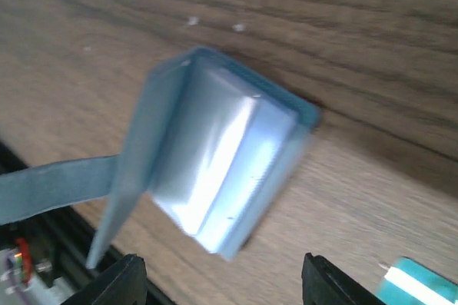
- to reach the shiny ribbed pockets at pixel [221, 157] the gripper should move how much each direction in its frame
- Left 2 millimeters, then up 9 millimeters, then forward 72 millimeters.
